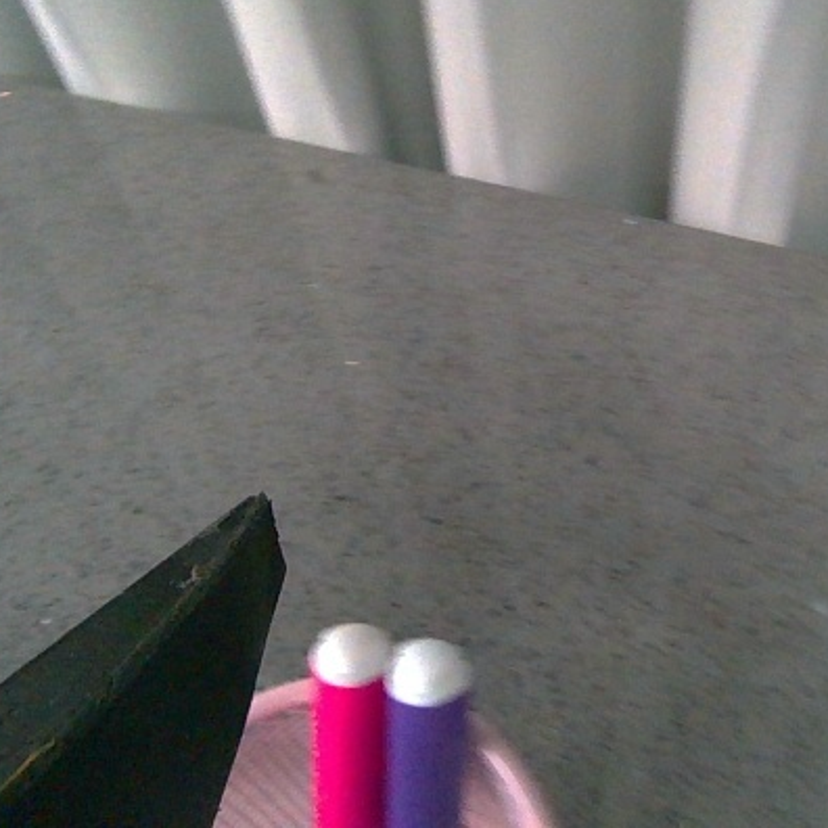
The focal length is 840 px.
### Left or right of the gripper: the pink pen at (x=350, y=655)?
left

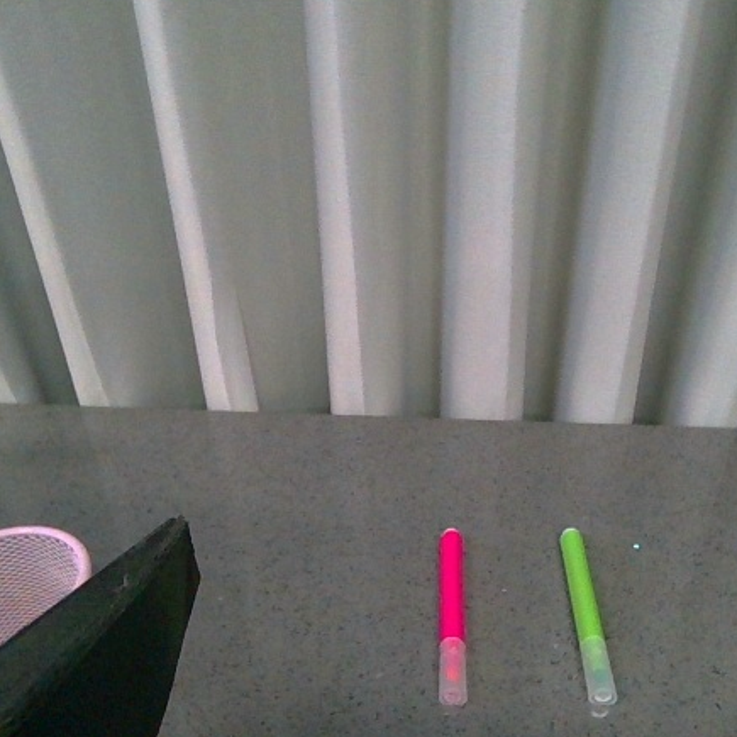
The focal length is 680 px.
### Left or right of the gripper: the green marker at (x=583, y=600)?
right

